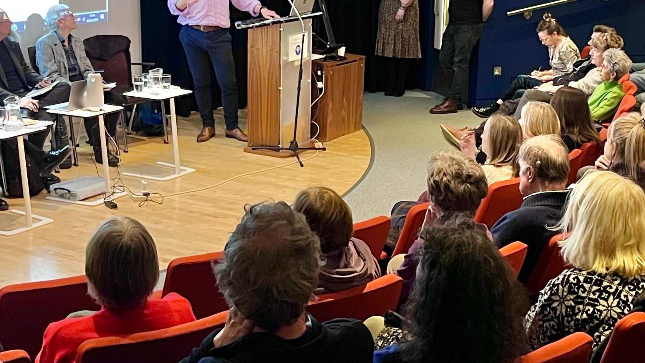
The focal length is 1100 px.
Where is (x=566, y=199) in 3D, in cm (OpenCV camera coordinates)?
(89, 7, 392)

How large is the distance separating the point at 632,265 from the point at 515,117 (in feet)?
13.8

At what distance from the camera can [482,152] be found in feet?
20.5

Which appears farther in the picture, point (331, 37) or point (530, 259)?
point (331, 37)

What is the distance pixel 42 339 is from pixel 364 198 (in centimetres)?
400

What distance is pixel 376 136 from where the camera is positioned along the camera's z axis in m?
9.53

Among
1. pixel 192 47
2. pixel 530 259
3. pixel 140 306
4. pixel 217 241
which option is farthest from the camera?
pixel 192 47

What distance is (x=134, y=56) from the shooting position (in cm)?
1004

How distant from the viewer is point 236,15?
33.9ft

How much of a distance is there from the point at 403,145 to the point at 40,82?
293 centimetres

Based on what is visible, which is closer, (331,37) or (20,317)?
(20,317)

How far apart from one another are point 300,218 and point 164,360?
23.2 inches

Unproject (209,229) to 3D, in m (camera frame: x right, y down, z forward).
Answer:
(-0.68, 0.29, 6.79)

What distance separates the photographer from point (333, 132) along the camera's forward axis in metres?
9.36

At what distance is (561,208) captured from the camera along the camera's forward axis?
394 centimetres

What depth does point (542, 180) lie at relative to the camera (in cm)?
419

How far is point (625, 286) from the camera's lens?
2996 mm

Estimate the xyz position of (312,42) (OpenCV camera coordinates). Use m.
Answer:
(-0.07, -1.16, 9.25)

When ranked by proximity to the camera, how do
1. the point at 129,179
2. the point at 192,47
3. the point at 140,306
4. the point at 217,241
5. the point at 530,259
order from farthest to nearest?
the point at 192,47 > the point at 129,179 > the point at 217,241 > the point at 530,259 > the point at 140,306

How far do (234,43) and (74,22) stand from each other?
8.13ft

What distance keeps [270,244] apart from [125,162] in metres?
6.20

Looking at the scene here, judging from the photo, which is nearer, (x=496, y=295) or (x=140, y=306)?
(x=496, y=295)

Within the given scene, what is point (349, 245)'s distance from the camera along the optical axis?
138 inches
